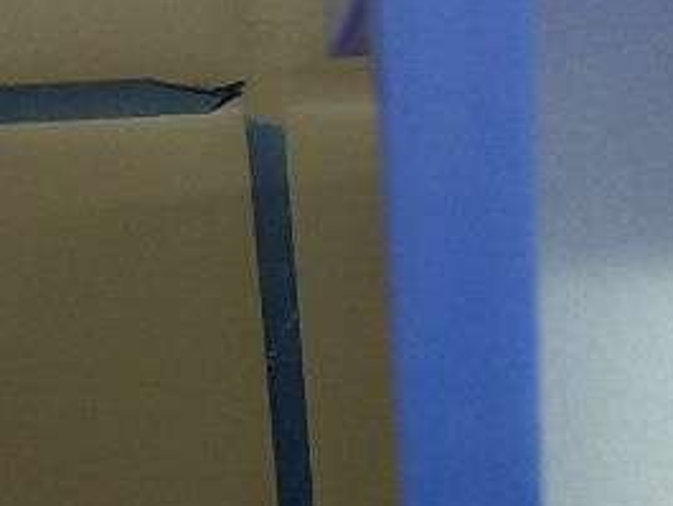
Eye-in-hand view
The real-world distance between the surface at (623, 52) and the surface at (283, 395) is approximately 13 centimetres.
The real-world distance between the surface at (206, 481) and the surface at (171, 347) is approximately 4 centimetres.
The real-world distance between the surface at (270, 275) and the surface at (661, 1) is approximately 12 centimetres.
The depth at the surface at (206, 481) is 33 centimetres.
When the surface at (623, 52) and the surface at (283, 395) are compared by distance to the camera, the closer is the surface at (623, 52).
Along the viewing axis, the surface at (270, 275) lies beyond the surface at (661, 1) by 5 centimetres.
